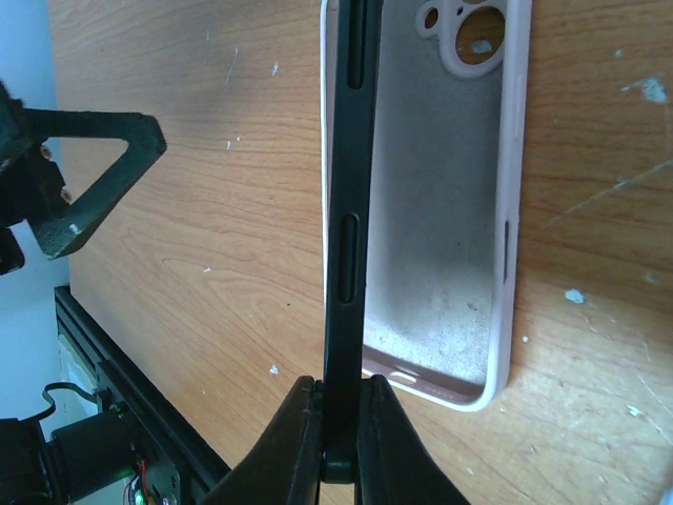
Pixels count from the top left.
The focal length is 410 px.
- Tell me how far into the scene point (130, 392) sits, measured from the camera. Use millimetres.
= 391
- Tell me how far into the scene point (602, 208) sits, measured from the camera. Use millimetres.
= 109
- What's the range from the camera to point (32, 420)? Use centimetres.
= 34.7
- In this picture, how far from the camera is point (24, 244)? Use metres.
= 0.544
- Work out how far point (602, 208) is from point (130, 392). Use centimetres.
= 41.6
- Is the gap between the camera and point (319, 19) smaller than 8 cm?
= Nope.
